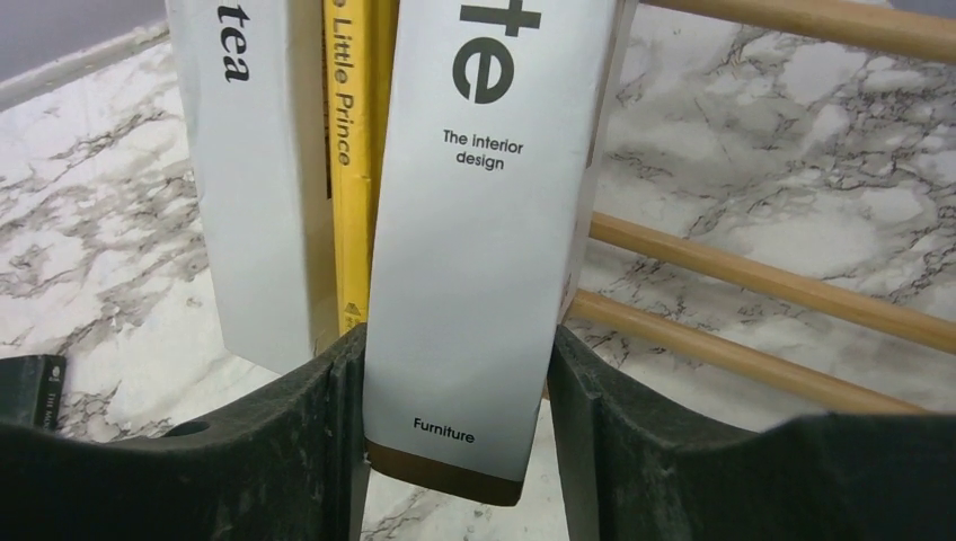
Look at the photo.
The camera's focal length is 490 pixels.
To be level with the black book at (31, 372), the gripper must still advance 7.5 centimetres.
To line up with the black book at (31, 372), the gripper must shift left.
